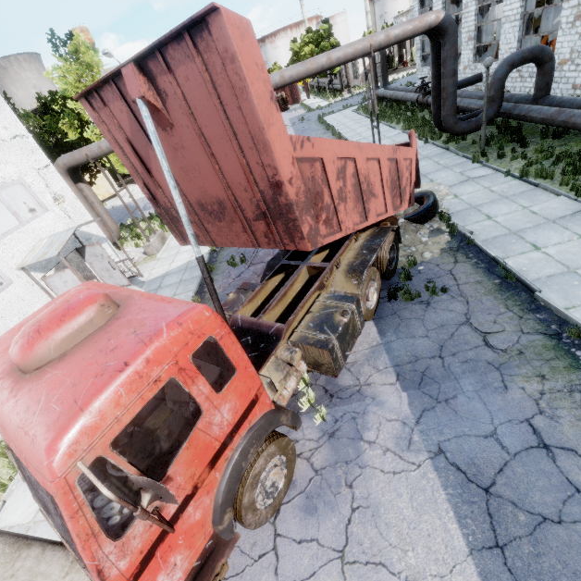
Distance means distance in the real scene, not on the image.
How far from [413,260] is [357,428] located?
515 centimetres

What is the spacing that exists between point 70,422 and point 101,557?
117cm

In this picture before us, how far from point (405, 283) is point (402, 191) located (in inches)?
91.5

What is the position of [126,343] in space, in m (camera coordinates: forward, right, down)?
(2.70, -1.50, 0.49)

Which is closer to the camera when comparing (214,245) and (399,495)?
(399,495)

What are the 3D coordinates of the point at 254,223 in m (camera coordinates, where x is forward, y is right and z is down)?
(4.38, -0.53, -0.99)

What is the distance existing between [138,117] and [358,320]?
4815 millimetres

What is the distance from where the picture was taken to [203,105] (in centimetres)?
337

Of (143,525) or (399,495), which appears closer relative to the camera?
(143,525)

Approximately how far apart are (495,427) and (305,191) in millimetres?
4644

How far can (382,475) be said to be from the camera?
4.61m

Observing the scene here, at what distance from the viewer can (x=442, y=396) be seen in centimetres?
527

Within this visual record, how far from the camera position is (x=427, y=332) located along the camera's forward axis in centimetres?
644

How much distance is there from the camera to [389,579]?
12.1ft

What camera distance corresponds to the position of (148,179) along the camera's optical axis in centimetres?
490

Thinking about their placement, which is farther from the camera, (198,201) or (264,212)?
(198,201)

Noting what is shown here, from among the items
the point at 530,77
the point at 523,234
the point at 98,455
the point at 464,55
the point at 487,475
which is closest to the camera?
the point at 98,455

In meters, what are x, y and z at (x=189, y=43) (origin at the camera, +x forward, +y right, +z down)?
(2.92, -1.00, -2.43)

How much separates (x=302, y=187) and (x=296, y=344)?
281cm

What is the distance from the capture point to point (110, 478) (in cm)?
311

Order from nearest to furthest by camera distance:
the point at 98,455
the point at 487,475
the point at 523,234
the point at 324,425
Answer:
the point at 98,455
the point at 487,475
the point at 324,425
the point at 523,234

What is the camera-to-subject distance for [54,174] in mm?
12185

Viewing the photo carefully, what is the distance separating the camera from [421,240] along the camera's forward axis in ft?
29.8
